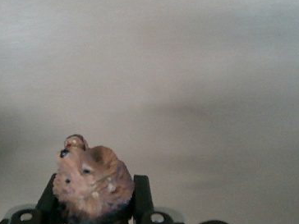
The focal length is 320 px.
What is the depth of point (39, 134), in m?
0.30
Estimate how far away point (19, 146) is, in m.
0.31
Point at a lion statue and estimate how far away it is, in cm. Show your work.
Pixel: (94, 190)
Opposite edges: (61, 206), (128, 206)
Size in the image = 128 - 61 = 67 px
True size ≈ 2.7 cm
Distance from the camera = focal length * true size / size in the image = 320 * 2.7 / 67 = 12.9 cm
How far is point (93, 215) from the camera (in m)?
0.12
